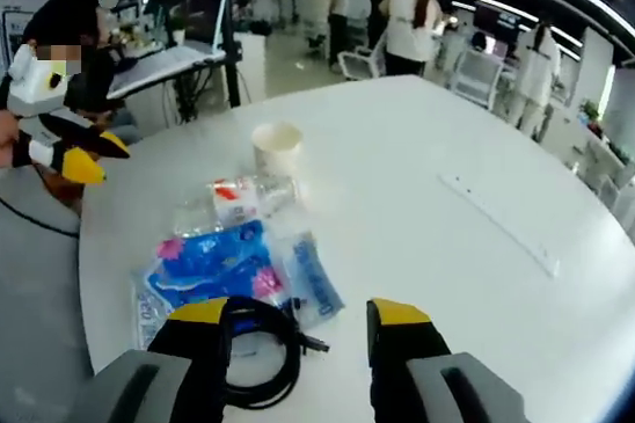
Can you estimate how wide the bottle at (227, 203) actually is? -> 5.3 centimeters
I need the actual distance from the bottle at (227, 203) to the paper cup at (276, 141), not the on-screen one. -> 12.0 centimeters
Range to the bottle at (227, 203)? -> 26.8 centimeters
